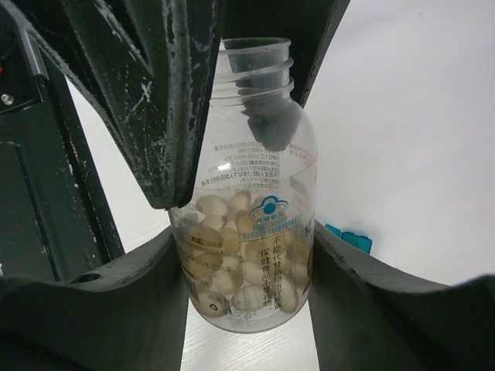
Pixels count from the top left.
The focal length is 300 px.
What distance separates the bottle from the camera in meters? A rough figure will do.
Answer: about 0.09 metres
